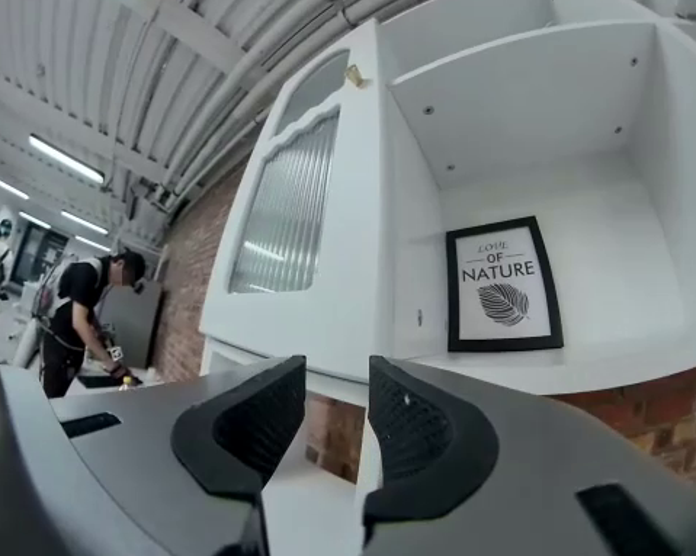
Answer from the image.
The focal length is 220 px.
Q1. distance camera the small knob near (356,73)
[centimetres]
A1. 20.6

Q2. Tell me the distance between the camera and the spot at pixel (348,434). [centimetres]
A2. 44.3

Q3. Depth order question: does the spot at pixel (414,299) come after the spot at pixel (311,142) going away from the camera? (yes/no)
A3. no

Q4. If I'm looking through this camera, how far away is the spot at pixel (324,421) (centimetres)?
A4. 48.5

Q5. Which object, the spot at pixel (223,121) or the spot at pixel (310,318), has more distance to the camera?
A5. spot at pixel (223,121)

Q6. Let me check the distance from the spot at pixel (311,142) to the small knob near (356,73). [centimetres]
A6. 10.9

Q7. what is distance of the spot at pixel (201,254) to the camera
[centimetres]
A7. 134.3

